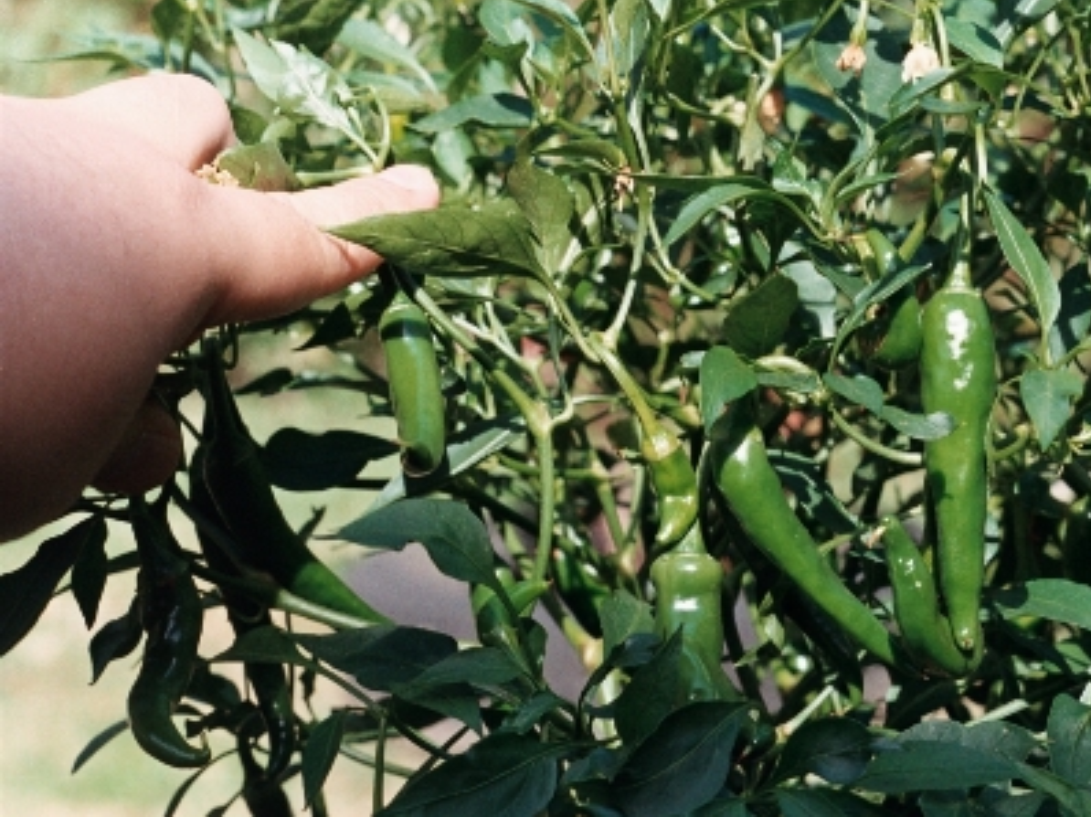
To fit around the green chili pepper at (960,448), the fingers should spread 1.5 centimetres.
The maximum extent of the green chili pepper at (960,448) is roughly 10.0 centimetres.
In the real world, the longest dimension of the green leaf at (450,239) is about 4.9 centimetres.
